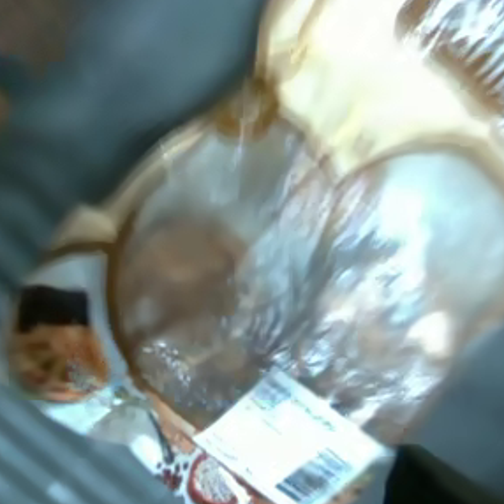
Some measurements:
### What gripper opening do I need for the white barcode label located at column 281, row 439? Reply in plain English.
I'd put it at 4.6 centimeters.

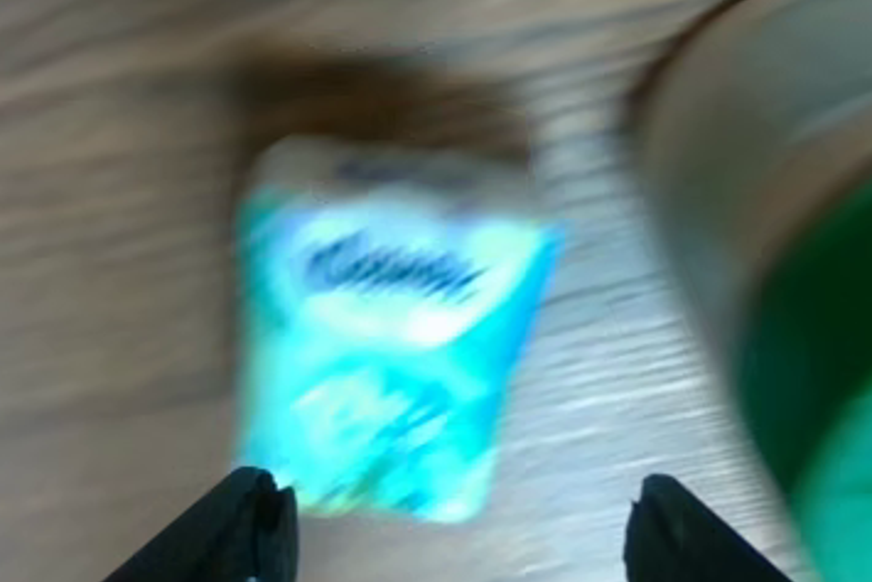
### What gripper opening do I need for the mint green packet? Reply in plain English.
I'd put it at 4.8 centimeters.

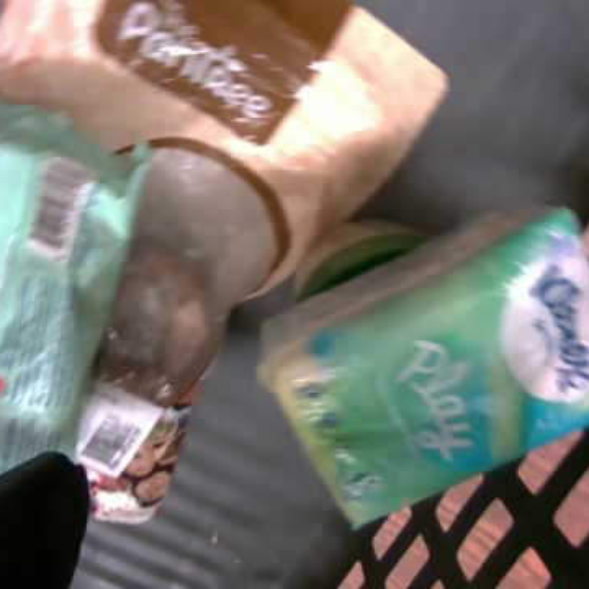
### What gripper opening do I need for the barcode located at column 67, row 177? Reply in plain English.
I'd put it at 1.2 centimeters.

